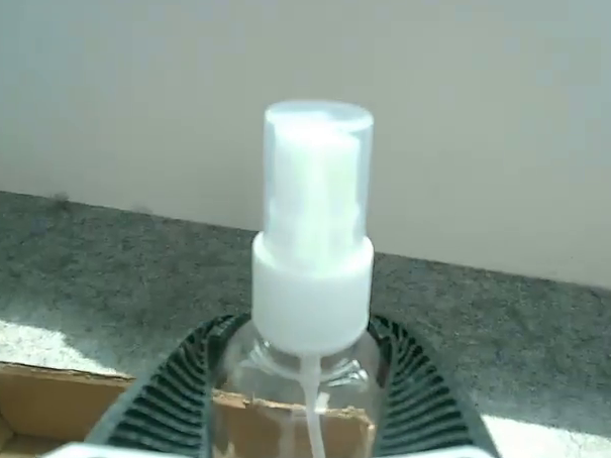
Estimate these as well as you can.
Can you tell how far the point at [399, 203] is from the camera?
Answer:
About 28.2 cm
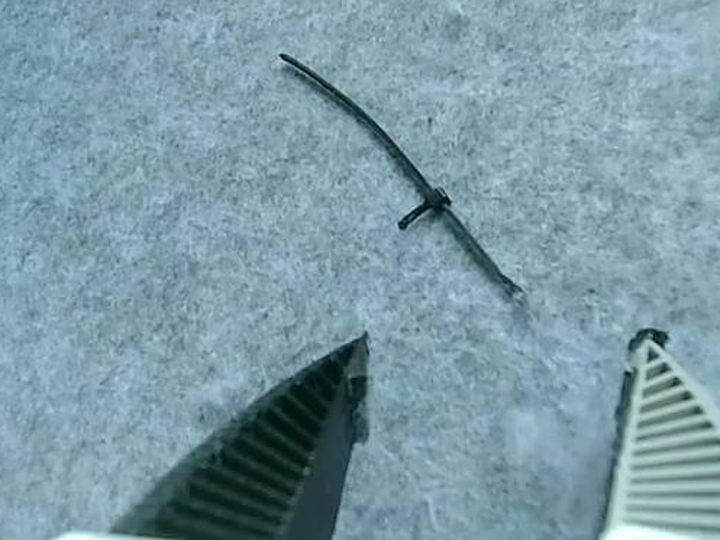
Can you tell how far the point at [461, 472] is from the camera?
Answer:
About 14.2 cm
